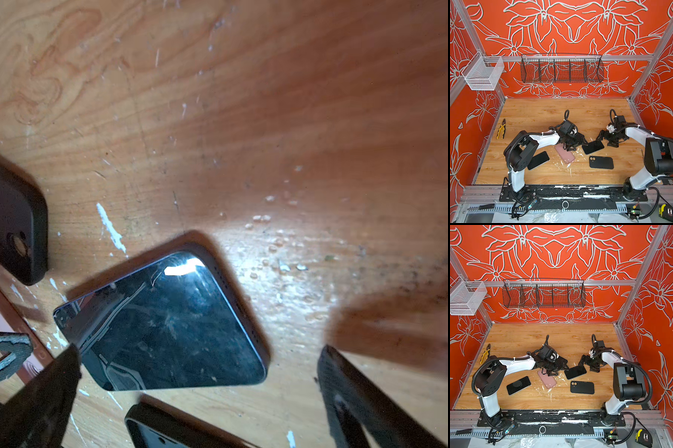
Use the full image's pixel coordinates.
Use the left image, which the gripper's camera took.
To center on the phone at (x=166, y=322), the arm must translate left.
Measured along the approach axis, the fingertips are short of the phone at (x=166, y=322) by 32 millimetres.
